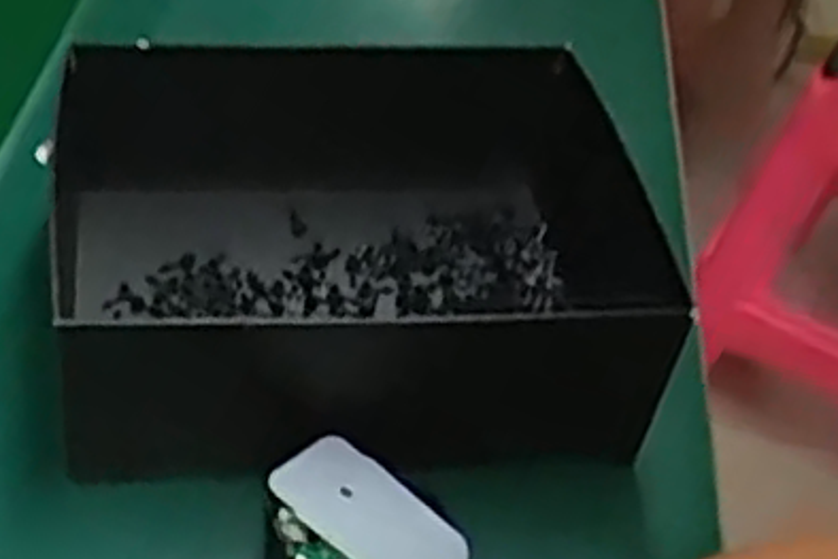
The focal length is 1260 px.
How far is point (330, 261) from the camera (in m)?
0.489
